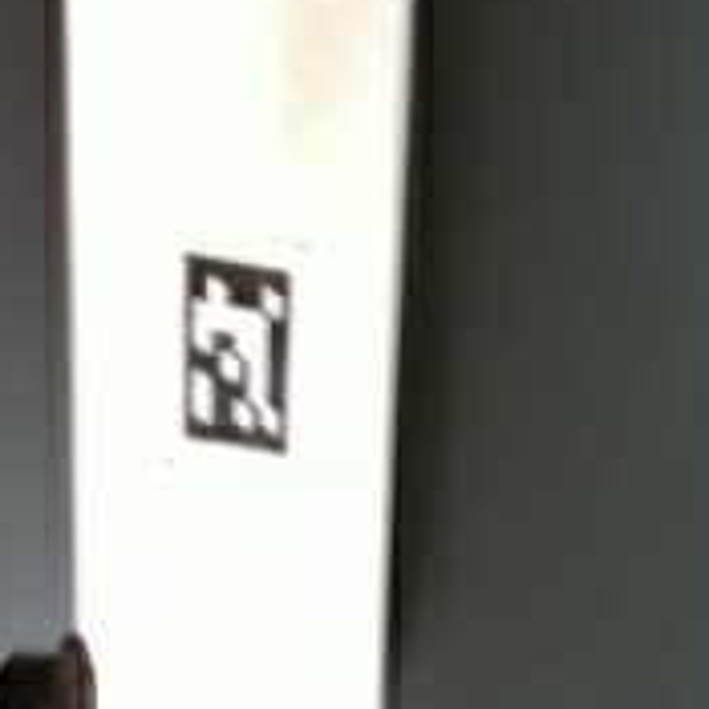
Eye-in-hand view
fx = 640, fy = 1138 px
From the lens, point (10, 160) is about 15.8 centimeters away.
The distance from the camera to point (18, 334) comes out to 16.4 centimeters.
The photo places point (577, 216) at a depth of 15.7 centimeters.
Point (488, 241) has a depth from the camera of 15.8 centimeters.
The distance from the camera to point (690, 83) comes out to 15.3 centimeters.
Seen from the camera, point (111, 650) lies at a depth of 15.7 centimeters.
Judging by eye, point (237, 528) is 15.1 centimeters from the camera.
